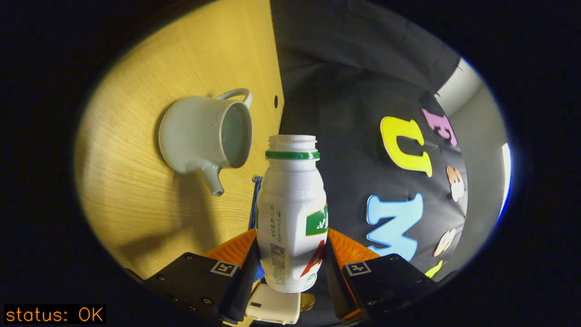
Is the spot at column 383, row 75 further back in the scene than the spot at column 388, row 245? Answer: yes
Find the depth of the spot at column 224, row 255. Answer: Approximately 0.075 metres.
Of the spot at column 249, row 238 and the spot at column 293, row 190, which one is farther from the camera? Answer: The spot at column 249, row 238 is the more distant one.
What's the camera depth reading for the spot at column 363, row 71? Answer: Estimated at 0.514 metres.
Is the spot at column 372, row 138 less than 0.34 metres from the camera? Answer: no
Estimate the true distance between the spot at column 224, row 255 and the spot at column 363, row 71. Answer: Around 0.869 metres, point to point.
